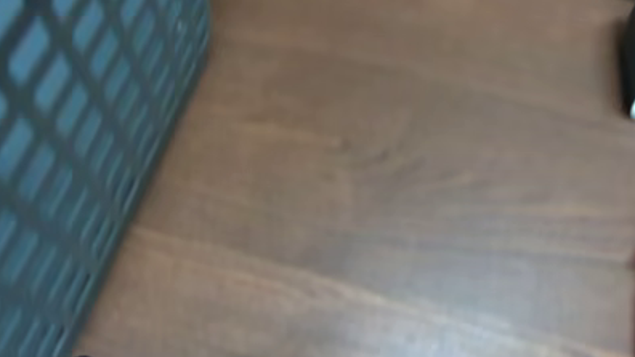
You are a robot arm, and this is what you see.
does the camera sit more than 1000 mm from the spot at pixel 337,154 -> no
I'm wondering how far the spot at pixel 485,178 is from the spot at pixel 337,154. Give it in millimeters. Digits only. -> 128
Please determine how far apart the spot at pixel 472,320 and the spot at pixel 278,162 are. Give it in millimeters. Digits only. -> 202
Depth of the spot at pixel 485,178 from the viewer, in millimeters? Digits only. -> 433
